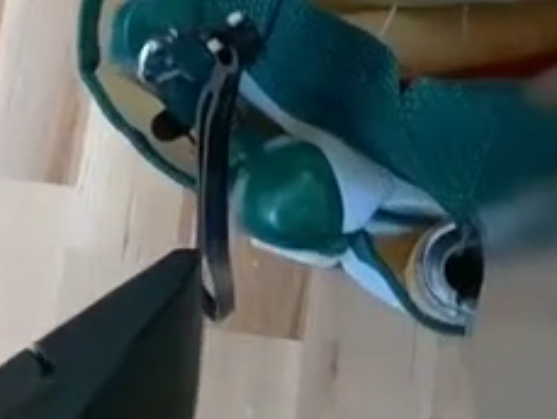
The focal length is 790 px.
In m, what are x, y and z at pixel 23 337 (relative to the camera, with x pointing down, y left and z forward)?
(0.045, 0.091, 0.285)

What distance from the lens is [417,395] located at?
0.850 feet

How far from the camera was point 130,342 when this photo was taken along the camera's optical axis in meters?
0.078

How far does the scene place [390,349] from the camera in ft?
0.863

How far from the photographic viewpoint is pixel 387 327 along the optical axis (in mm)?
264

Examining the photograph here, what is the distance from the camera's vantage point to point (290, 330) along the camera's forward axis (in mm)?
270

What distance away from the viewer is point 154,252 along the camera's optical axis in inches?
11.05

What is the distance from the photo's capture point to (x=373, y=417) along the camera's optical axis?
261 mm

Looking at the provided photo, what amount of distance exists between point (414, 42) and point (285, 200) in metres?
0.082

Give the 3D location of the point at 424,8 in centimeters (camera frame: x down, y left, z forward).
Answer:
(-4.6, -3.4, 18.0)

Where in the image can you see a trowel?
(553, 291)

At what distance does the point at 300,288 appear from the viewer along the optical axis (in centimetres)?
27.2
